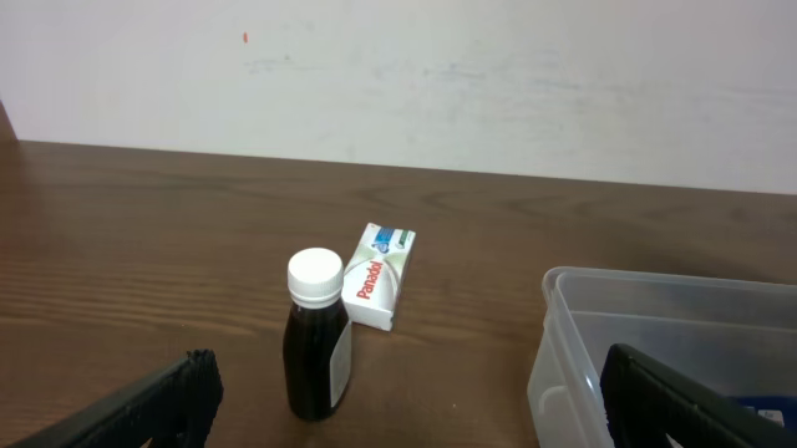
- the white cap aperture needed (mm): 29
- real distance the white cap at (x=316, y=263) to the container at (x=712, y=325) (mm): 261
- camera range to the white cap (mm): 220
